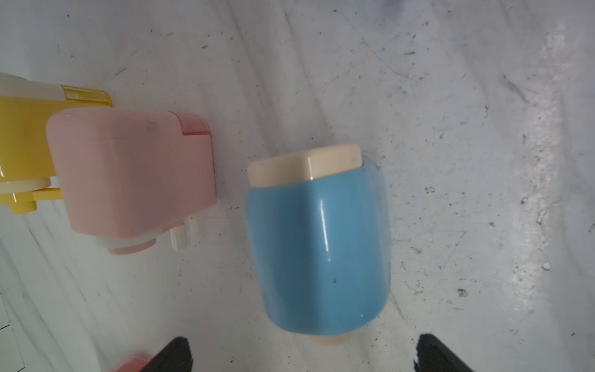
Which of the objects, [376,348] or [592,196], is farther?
[376,348]

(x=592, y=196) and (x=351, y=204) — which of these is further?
(x=592, y=196)

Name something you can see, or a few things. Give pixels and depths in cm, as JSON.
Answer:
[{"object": "blue pencil sharpener", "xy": [314, 243], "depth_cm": 8.7}]

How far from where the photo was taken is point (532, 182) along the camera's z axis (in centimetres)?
13.5

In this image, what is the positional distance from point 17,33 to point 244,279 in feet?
0.932

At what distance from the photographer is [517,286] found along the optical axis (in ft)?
0.474

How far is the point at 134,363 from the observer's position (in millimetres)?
256

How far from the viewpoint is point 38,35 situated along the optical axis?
0.709ft

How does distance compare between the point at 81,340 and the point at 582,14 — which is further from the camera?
the point at 81,340

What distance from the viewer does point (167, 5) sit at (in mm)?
176

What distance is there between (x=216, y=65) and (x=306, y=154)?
121 mm

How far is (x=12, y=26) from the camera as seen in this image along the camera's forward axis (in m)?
0.224

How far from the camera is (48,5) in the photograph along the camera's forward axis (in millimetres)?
206

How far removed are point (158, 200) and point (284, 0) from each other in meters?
0.129

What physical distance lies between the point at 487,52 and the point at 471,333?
14.7 centimetres

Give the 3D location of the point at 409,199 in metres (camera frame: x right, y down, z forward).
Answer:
(0.065, 0.008, 0.153)

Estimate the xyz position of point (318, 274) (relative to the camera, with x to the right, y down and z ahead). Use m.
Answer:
(0.007, 0.029, 0.089)

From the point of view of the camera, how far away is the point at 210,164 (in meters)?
0.184
